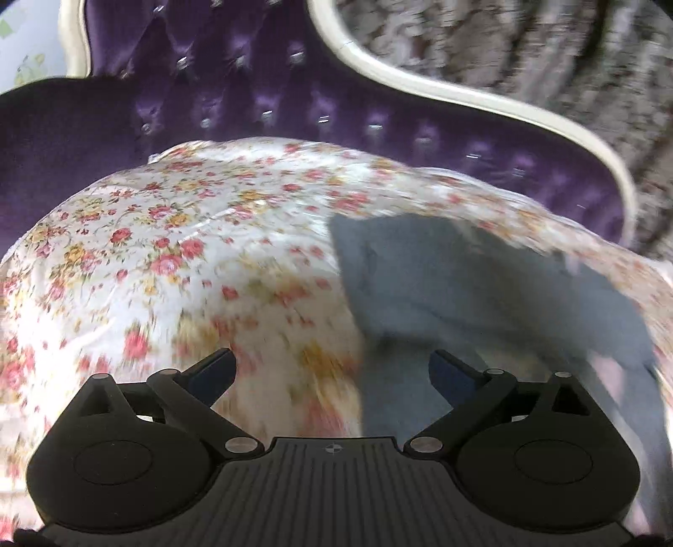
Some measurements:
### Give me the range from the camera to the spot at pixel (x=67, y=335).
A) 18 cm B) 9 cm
A

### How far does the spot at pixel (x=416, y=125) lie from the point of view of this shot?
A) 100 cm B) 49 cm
B

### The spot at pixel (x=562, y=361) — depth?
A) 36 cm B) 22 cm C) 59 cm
B

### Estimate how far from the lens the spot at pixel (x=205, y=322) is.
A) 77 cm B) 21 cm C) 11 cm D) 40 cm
B

